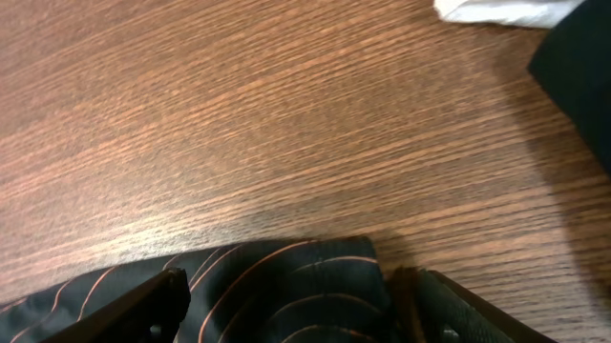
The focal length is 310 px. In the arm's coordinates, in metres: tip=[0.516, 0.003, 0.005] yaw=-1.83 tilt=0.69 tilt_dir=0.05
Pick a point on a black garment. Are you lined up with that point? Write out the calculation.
Black garment: at (582, 66)
Going straight down, the gripper lands at: (312, 278)
Gap right in the image ≈ 0.082 m
Gap up in the image ≈ 0.061 m
Image right, in the arm's axes = (cos(yaw), sin(yaw)) = (cos(-1.83), sin(-1.83)) = (-0.256, -0.967)
Image up, in the arm's axes = (-sin(yaw), cos(yaw)) = (0.967, -0.256)
Move = gap right × image right + gap up × image up = 0.082 × (-0.256, -0.967) + 0.061 × (0.967, -0.256) = (0.038, -0.095) m
Target = tip + move = (0.516, 0.003) + (0.038, -0.095) = (0.554, -0.092) m
Distance to move = √(0.038² + (-0.095)²) = 0.102 m
Lined up (within 0.02 m)? 0.102 ≥ 0.02, so no
